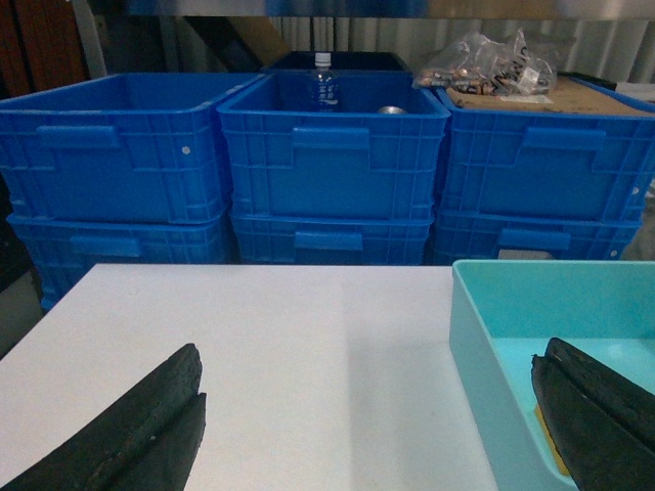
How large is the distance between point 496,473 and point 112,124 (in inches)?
22.39

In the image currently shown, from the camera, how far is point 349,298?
54.1 centimetres

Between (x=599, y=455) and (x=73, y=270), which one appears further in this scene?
(x=73, y=270)

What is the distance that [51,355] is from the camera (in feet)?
1.476

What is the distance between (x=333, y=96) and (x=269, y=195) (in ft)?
1.149

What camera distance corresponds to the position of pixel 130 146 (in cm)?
53.9

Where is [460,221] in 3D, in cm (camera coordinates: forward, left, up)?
(65.6, -19.5, 5.6)

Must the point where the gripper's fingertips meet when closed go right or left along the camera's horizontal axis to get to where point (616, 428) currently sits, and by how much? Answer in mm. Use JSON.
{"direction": "right", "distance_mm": 42}

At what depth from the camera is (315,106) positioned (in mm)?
861

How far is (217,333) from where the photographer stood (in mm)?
482

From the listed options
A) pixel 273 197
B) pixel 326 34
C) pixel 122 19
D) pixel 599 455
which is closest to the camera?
pixel 599 455

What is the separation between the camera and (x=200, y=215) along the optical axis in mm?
590

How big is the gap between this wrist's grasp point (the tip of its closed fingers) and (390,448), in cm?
29.2

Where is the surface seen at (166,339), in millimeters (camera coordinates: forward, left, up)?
(475, 196, -95)

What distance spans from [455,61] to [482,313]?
0.519 m

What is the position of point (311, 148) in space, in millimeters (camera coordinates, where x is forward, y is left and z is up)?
(571, 35, 149)

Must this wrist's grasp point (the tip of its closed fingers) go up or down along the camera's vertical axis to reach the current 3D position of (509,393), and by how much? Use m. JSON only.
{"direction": "down", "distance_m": 0.071}

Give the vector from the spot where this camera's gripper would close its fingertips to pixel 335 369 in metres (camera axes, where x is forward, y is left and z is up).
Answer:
(0.333, 0.011, -0.096)

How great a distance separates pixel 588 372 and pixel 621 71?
248.6 centimetres

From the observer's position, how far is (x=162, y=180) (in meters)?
0.562

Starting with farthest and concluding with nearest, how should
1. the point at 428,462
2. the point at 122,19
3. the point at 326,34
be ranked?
the point at 326,34 > the point at 122,19 > the point at 428,462

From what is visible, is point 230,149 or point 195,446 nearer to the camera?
point 195,446

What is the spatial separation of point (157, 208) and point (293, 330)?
0.275 meters

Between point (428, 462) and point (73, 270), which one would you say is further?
point (73, 270)

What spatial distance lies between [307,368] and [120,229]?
0.362m

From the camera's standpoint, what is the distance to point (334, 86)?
0.849 meters

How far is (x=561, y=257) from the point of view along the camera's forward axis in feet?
2.186
